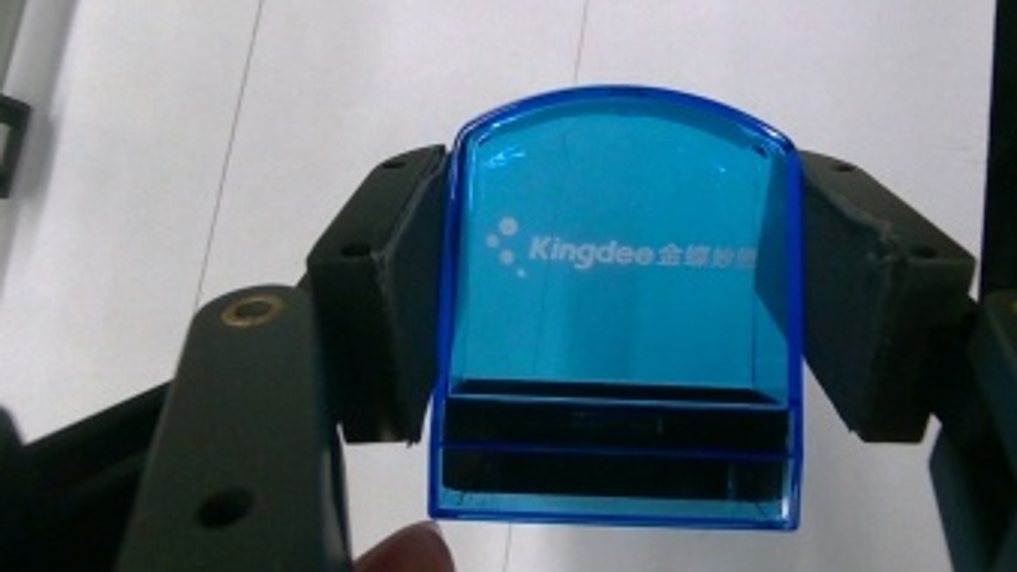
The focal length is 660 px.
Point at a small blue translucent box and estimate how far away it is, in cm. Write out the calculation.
Location: (618, 401)
Edges: (613, 520), (629, 87)
Span in pixels = √((629 − 613)² + (520 − 87)²) = 433 px
True span ≈ 5.7 cm
Depth = focal length × true span ÷ span in pixels = 660 × 5.7 ÷ 433 = 8.7 cm
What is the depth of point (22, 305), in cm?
17.8
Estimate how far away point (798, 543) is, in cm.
16.0
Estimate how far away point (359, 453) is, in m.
0.167
